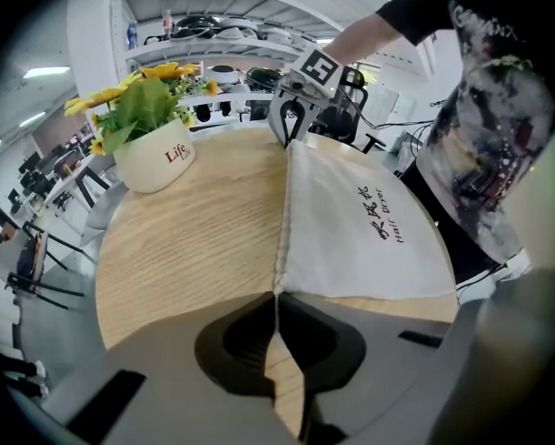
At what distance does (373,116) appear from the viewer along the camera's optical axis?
2222 mm

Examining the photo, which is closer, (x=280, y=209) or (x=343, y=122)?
(x=280, y=209)

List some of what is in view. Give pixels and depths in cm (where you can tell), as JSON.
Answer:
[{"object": "drawstring", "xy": [277, 285]}, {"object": "bag", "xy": [363, 227], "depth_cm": 15.8}]

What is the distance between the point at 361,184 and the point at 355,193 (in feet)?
0.132

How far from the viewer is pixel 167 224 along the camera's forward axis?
0.133 m

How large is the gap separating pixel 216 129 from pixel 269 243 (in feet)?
5.820

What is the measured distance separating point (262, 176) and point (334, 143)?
0.919ft

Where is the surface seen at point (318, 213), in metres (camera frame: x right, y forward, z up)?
(0.046, 0.151, 0.010)

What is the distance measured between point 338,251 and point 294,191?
0.270 ft

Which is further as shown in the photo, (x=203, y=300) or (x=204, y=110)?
(x=204, y=110)

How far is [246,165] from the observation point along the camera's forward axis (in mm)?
216

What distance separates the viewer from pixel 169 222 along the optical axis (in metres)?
0.135

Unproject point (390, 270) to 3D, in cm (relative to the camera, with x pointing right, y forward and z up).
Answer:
(12.4, 12.2, -5.3)

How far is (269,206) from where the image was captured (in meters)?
0.167

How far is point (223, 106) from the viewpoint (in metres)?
1.232

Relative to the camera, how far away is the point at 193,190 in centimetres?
16.8

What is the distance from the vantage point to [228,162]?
0.711 ft

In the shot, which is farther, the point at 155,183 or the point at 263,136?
the point at 263,136
